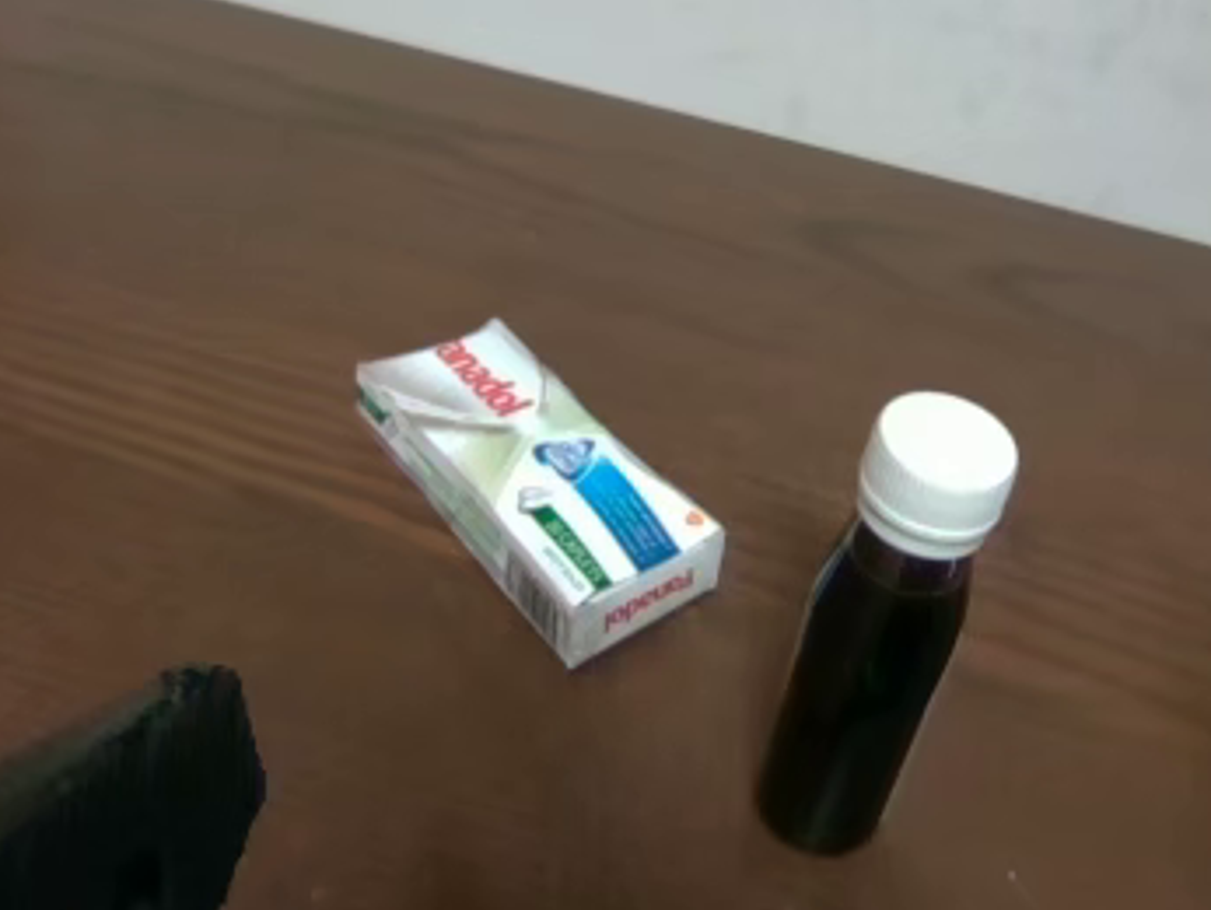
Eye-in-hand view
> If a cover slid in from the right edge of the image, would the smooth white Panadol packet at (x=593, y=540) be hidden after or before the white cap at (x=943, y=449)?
after
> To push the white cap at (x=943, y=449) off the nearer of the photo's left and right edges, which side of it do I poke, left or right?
left
